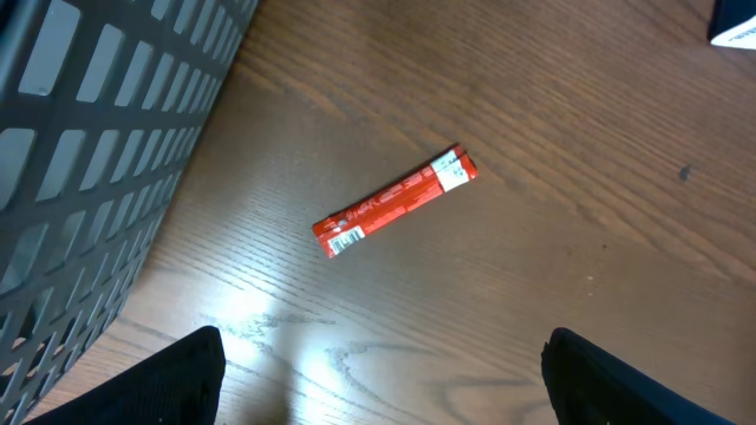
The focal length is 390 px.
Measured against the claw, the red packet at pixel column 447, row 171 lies right.
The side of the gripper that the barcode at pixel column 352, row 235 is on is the left.
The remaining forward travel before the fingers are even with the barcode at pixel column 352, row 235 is 23.9 centimetres.
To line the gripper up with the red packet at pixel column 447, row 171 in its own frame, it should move 6.1 centimetres to the right and 5.0 centimetres down.
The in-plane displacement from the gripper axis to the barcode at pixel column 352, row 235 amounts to 2.6 centimetres to the left and 10.4 centimetres down.
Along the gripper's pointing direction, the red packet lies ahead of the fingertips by 26.3 centimetres.
